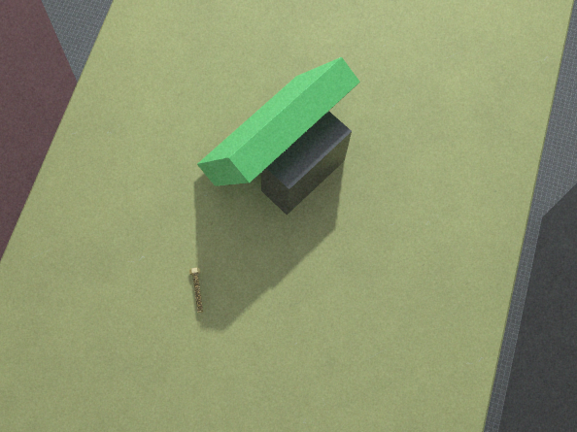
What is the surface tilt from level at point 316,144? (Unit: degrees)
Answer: about 0°
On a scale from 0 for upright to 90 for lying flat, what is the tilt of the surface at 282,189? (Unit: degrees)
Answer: about 1°
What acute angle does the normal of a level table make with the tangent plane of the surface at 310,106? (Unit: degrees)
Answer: about 62°
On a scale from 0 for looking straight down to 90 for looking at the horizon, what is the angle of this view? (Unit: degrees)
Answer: about 20°
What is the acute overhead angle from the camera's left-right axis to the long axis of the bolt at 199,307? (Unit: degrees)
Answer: about 81°
